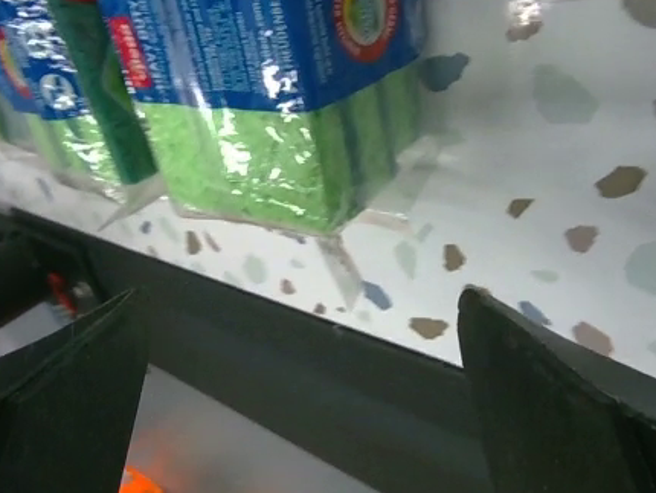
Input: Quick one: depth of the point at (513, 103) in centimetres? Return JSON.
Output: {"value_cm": 17}
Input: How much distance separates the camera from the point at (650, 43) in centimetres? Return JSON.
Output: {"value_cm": 14}
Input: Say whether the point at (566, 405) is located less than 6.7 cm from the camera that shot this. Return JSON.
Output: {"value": false}
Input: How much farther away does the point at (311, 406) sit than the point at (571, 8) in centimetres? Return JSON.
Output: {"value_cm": 19}
